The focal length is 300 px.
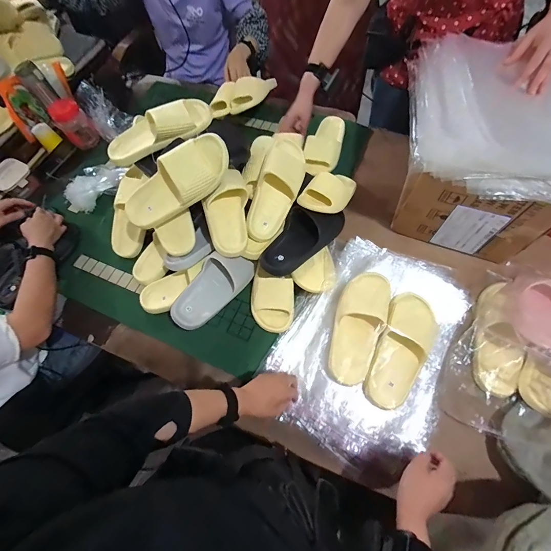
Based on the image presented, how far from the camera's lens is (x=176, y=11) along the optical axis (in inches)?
39.93

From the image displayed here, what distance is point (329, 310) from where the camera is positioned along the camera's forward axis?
2.288 ft

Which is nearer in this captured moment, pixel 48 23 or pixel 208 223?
pixel 208 223

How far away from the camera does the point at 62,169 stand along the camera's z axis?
964 mm

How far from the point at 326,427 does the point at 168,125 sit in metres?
0.730

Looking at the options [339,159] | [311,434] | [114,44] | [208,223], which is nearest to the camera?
[311,434]

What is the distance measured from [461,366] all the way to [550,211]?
1.117 ft

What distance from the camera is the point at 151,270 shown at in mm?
797

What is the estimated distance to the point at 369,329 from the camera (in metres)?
0.621

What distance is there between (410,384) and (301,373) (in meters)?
0.220

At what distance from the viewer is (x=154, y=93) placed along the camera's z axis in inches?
43.48

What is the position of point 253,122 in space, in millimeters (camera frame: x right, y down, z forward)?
(-73, -499, 983)

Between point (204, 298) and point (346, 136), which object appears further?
point (346, 136)

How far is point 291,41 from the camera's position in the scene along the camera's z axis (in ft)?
3.973

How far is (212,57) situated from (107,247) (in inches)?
32.77

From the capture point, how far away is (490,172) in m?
0.547

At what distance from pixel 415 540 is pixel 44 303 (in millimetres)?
823

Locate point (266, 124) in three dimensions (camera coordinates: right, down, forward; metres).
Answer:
(-0.031, -0.494, 0.987)

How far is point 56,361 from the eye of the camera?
33.24 inches

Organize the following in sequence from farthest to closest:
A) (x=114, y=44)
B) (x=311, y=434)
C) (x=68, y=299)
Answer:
(x=114, y=44)
(x=68, y=299)
(x=311, y=434)

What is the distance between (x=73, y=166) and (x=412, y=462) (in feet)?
3.928

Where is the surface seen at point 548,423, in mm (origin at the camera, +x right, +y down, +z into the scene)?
(500, 272, 553)

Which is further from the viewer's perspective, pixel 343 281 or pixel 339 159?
pixel 339 159
